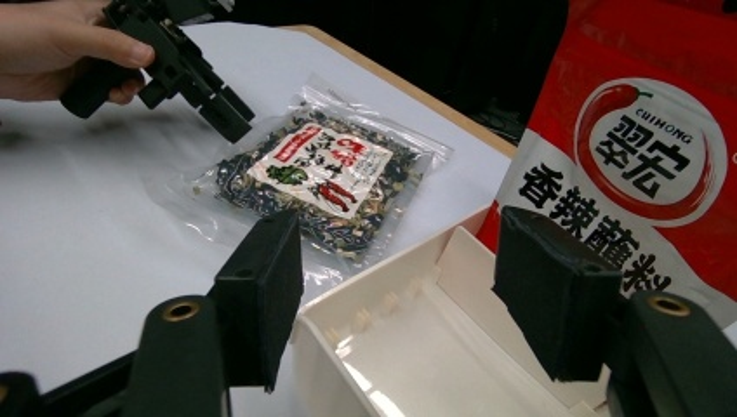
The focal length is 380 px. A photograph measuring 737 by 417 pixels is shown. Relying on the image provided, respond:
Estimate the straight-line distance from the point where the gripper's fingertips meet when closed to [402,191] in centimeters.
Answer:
24.4

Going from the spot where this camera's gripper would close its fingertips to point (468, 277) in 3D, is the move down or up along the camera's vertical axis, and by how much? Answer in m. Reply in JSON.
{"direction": "down", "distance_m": 0.039}

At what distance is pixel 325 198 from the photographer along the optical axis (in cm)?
32.3

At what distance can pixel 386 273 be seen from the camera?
0.237m

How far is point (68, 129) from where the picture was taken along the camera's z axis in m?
0.349

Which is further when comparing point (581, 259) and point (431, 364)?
point (431, 364)

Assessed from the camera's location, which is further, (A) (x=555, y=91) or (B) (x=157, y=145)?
(B) (x=157, y=145)

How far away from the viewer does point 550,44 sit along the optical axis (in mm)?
1878

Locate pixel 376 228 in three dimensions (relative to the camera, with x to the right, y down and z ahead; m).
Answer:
(0.007, 0.015, 0.311)

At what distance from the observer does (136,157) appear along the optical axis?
338 millimetres

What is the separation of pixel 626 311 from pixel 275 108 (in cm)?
43.4

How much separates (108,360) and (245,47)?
0.480m

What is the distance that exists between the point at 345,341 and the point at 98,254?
18.0cm

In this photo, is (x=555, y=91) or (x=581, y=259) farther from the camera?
(x=555, y=91)

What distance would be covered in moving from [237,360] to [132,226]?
0.848 feet

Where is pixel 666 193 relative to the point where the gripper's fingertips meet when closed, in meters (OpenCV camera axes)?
(0.132, -0.016, 0.063)

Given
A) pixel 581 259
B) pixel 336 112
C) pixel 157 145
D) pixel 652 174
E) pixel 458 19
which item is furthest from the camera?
pixel 458 19

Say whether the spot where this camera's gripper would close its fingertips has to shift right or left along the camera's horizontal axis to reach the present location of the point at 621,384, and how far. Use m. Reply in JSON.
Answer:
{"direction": "right", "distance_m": 0.036}

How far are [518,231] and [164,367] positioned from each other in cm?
7.6

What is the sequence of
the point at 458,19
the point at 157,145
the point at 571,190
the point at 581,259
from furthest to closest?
1. the point at 458,19
2. the point at 157,145
3. the point at 571,190
4. the point at 581,259

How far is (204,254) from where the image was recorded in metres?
0.275

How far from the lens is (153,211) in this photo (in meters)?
0.296

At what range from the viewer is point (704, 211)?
16.1cm

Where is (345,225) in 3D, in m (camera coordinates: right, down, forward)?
(-0.018, 0.012, 0.305)

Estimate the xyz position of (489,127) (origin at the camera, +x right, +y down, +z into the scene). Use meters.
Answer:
(0.663, -0.446, 2.046)

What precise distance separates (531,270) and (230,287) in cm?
6.4

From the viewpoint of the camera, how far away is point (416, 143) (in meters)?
0.421
